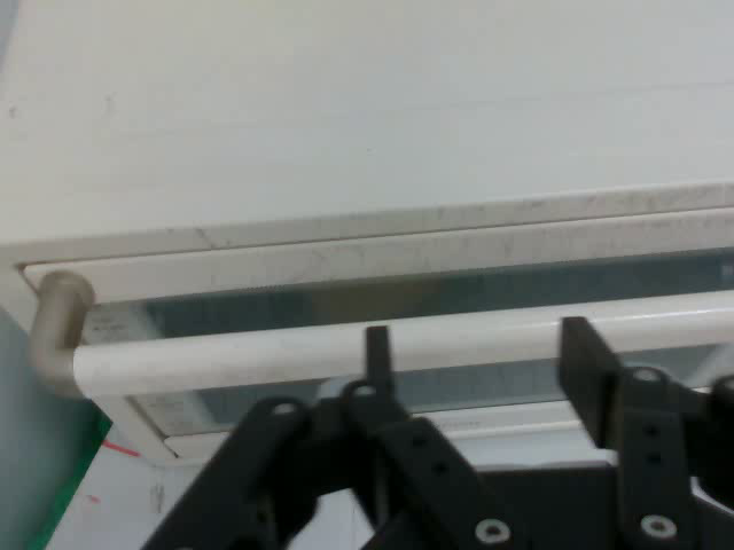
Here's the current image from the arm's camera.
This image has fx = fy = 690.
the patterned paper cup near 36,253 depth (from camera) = Not in frame
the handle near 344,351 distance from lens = 0.253 m
